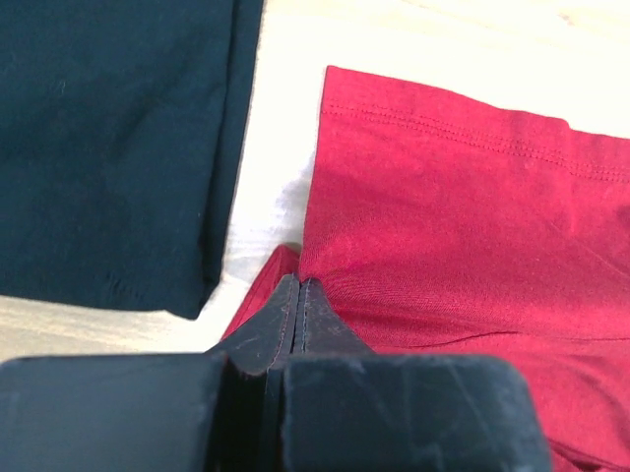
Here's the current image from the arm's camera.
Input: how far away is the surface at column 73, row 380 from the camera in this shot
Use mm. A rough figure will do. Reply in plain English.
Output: The surface at column 73, row 380 lies at roughly 33 millimetres from the camera.
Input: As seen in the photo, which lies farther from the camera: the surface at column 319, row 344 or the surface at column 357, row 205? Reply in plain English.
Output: Checking the surface at column 319, row 344 against the surface at column 357, row 205, the farther from the camera turns out to be the surface at column 357, row 205.
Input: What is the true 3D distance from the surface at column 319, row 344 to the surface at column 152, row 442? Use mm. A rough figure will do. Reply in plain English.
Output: The real-world distance between the surface at column 319, row 344 and the surface at column 152, row 442 is approximately 54 millimetres.
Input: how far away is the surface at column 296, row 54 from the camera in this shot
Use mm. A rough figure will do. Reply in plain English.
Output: The picture puts the surface at column 296, row 54 at a depth of 210 millimetres.
